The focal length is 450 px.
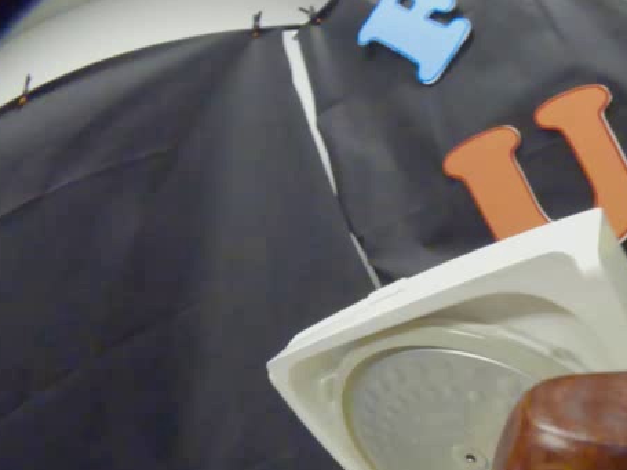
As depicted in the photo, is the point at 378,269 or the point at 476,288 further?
the point at 378,269

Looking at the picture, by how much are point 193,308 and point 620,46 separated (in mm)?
1022

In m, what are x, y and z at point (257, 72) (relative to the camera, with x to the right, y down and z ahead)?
(-0.179, -0.424, 0.979)

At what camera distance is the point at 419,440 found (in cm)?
21.2

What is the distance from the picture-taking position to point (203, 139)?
1107mm

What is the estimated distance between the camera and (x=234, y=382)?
96.8 cm

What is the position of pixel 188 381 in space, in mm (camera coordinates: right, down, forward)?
(-306, 326, 930)

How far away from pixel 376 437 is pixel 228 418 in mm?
775

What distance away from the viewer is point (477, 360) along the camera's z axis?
6.66 inches

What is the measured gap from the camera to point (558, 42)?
0.581 meters

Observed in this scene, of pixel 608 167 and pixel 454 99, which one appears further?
pixel 454 99

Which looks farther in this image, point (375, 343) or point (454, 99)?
point (454, 99)

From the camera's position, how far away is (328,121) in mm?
898

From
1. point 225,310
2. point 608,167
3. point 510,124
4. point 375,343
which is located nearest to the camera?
point 375,343

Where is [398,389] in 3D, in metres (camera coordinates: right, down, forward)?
(0.040, 0.087, 0.209)

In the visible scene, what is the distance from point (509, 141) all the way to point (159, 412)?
0.888m

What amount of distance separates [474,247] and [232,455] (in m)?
0.699

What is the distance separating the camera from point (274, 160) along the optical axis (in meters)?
0.936

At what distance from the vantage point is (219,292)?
1071 mm

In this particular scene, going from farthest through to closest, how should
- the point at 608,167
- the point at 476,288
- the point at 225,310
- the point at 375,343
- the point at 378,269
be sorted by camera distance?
the point at 225,310 → the point at 378,269 → the point at 608,167 → the point at 375,343 → the point at 476,288

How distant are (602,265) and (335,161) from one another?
779mm

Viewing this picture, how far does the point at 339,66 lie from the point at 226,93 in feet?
1.022

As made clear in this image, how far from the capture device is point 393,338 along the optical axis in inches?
7.88
